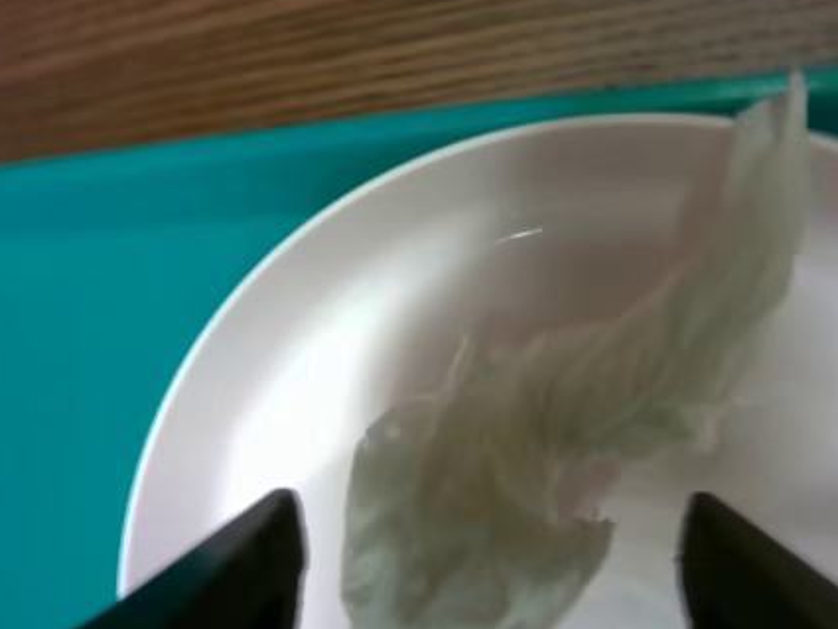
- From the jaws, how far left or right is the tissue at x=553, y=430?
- right: 1.1cm
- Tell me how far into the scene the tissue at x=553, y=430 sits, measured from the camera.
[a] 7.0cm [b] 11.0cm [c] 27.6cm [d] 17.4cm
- b
